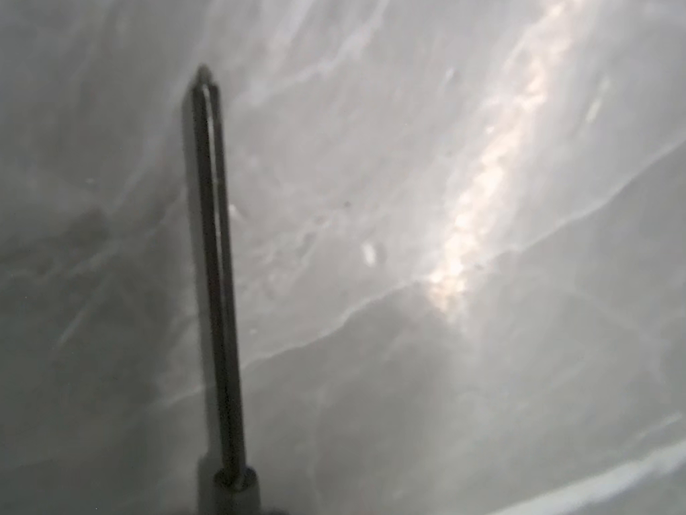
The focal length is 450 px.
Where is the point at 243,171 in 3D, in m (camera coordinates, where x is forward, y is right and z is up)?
(0.073, -0.017, 0.013)

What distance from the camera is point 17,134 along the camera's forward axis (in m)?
0.069

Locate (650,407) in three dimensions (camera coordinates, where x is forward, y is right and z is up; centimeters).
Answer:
(8.5, 5.0, -2.4)

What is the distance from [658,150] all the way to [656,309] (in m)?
0.023

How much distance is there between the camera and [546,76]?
0.073 m

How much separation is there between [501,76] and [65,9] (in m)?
0.067

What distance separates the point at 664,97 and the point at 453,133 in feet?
0.093

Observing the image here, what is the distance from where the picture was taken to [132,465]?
8.3cm

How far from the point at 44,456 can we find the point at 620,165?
11.3cm

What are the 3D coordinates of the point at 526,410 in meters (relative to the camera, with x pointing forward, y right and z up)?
(0.084, 0.031, -0.025)

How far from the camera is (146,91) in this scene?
0.228 feet

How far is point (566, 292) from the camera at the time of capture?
8.0 centimetres

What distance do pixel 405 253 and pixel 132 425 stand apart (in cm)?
6.0

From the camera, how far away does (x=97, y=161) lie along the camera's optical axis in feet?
0.234

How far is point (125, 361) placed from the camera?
0.078 metres

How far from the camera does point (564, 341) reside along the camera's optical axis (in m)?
0.082

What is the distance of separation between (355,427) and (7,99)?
3.18 inches

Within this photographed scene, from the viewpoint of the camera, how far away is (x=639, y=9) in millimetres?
72
